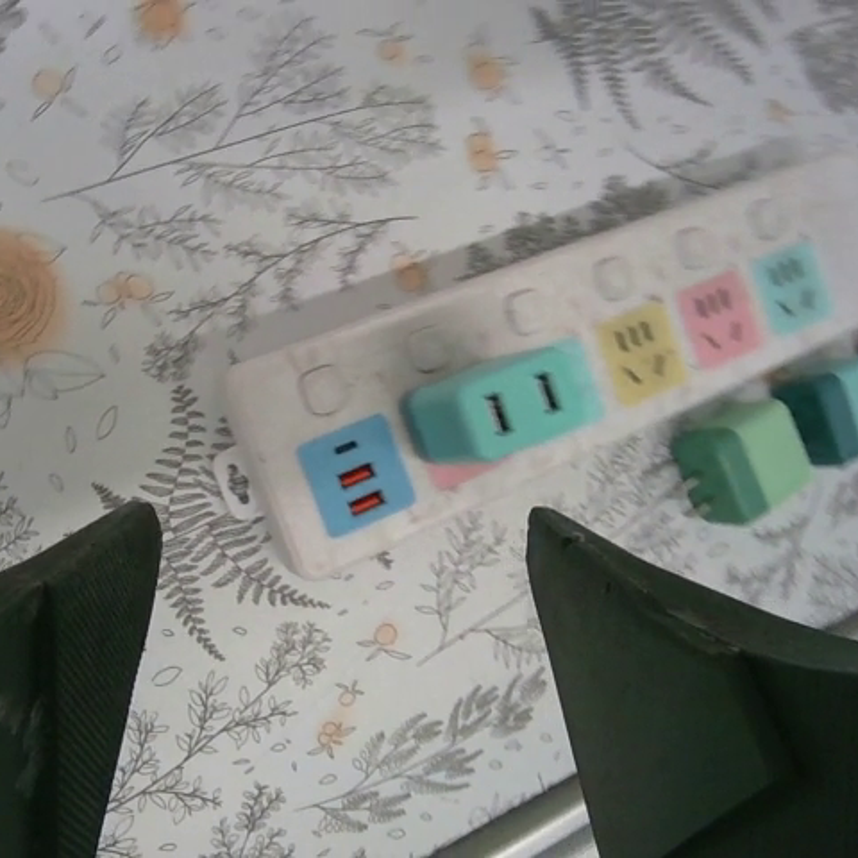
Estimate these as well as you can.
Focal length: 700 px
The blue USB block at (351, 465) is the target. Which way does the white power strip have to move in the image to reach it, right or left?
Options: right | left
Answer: left
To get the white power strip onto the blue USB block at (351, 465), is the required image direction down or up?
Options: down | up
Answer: down
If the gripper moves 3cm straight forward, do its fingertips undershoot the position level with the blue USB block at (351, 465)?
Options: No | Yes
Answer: Yes
